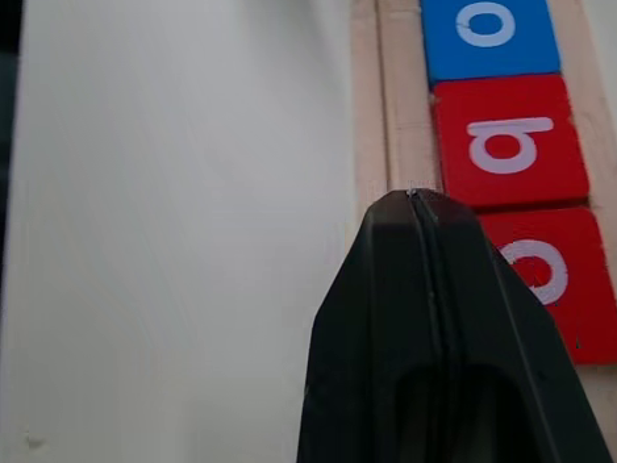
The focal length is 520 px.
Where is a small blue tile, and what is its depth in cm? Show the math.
Location: (487, 20)
Edge pixels: (423, 31), (550, 19)
Span in pixels = √((550 - 423)² + (31 - 19)²) = 128 px
Physical span ≈ 3.2 cm
Distance = focal length · physical span / span in pixels = 520 · 3.2 / 128 = 13.0 cm
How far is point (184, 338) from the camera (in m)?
0.132
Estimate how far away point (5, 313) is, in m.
0.136
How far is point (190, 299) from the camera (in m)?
0.135
